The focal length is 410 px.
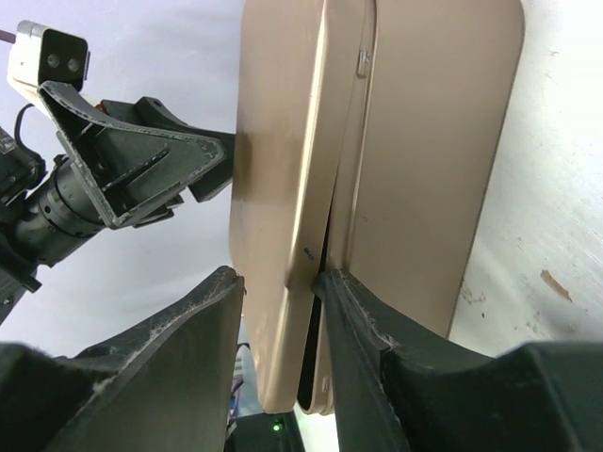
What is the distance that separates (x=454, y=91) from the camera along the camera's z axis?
0.13 m

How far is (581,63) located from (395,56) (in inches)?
2.01

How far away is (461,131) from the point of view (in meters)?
0.14

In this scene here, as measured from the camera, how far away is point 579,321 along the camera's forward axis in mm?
121

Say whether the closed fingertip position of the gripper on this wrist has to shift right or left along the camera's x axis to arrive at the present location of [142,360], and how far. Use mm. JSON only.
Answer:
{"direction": "left", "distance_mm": 17}

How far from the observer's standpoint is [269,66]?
183mm

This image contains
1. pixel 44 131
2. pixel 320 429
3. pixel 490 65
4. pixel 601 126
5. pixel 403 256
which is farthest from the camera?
pixel 44 131

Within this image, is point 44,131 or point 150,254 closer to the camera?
point 44,131

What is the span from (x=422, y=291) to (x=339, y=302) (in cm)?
6.8

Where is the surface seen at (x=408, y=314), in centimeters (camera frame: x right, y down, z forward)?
(4.3, 3.6, 16.6)

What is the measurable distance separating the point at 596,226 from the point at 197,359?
11.1 cm

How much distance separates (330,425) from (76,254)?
44.7 centimetres

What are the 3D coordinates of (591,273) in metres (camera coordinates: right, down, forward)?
(0.082, 0.013, 0.117)

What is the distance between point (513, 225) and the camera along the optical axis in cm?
14.2

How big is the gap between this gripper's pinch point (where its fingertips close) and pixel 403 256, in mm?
46

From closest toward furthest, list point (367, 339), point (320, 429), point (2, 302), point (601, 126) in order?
point (367, 339), point (601, 126), point (2, 302), point (320, 429)

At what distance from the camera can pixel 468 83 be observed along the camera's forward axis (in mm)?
134

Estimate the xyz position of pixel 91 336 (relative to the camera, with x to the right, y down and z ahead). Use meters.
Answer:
(-0.358, 0.189, 0.683)

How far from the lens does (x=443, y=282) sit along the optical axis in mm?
166

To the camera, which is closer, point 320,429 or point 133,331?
point 133,331

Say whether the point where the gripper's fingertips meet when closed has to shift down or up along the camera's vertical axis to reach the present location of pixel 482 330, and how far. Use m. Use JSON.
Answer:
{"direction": "down", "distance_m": 0.022}

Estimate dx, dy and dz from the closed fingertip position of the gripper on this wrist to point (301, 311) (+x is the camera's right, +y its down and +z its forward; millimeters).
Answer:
(8, 13, 1)

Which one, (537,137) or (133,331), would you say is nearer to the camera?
(133,331)

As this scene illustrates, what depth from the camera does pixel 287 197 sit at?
0.481 feet

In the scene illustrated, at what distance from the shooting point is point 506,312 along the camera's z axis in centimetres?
14.8

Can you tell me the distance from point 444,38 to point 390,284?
0.284ft

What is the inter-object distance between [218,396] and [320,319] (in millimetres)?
58
